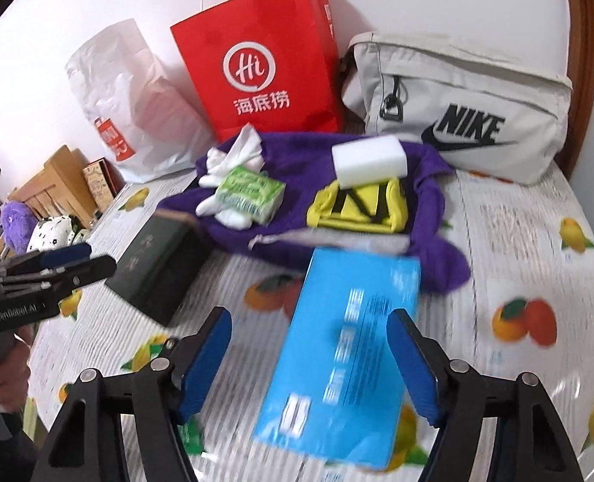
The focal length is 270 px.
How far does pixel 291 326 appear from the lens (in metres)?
0.181

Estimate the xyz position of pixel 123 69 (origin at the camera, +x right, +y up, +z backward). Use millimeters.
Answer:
(-283, 275, -292)

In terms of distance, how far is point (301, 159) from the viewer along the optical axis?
0.400 m

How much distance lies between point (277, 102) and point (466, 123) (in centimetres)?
27.7

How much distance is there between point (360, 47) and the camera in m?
0.279

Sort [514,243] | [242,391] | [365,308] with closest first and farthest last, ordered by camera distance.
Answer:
[365,308] < [242,391] < [514,243]

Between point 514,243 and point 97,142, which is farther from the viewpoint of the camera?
point 97,142

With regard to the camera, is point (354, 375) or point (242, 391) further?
point (242, 391)

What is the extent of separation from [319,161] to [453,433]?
15.01 inches

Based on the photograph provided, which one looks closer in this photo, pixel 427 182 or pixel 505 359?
pixel 505 359

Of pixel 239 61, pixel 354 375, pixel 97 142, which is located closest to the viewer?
pixel 354 375

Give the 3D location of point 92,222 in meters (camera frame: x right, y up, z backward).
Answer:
(-0.684, 0.061, -0.693)

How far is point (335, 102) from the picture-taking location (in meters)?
0.369

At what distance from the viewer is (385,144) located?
0.277m

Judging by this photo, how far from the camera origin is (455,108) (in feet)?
0.844

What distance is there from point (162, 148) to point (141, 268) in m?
0.270

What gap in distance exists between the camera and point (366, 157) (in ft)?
0.904

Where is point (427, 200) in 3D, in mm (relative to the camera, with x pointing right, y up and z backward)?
(139, 43, -257)

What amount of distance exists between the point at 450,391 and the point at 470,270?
208mm

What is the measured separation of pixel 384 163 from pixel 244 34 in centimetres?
27.4

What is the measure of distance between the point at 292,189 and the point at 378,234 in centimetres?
14.6

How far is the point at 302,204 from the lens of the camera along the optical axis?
1.095 ft

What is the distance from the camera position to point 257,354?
22.8cm
